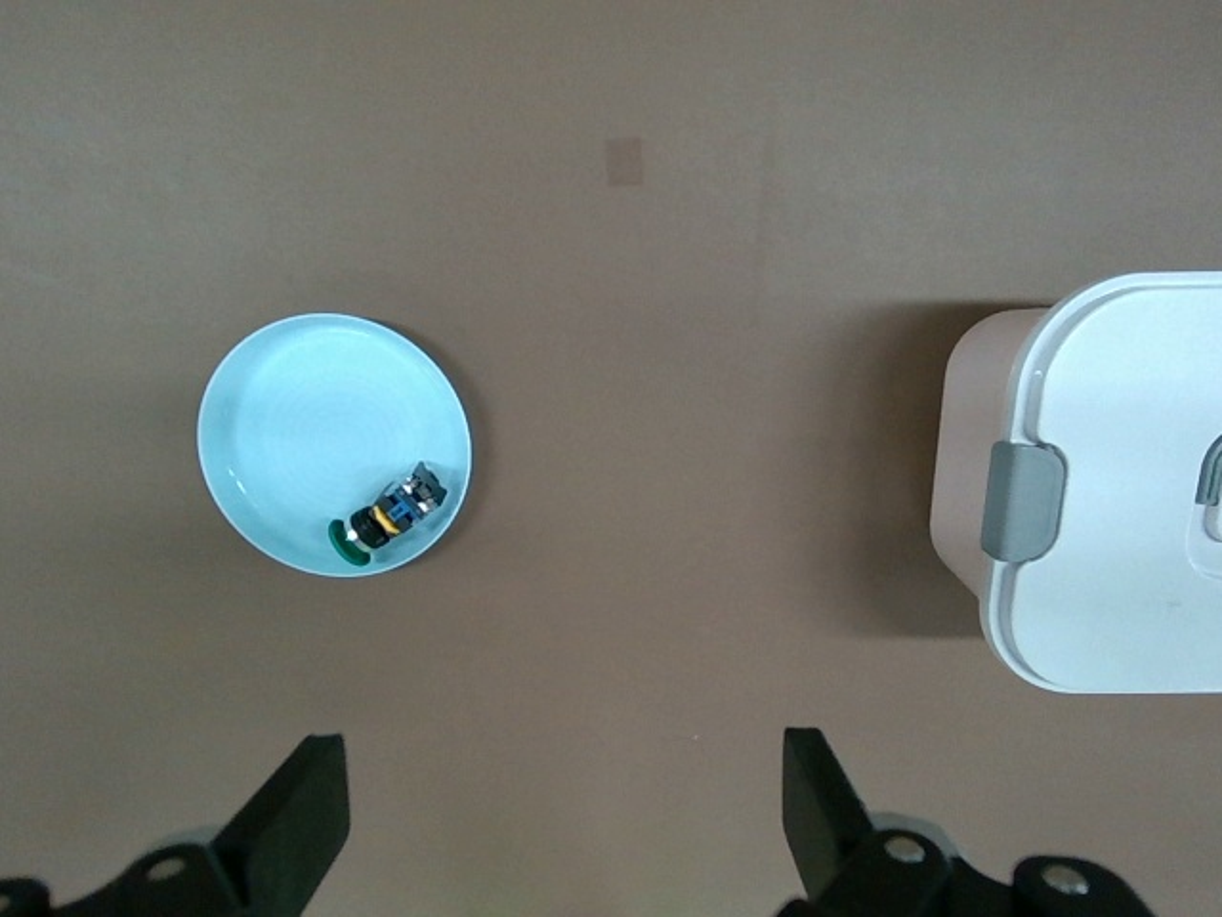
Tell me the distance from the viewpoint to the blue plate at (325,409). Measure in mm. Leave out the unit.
517

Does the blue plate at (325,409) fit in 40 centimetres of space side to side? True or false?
true

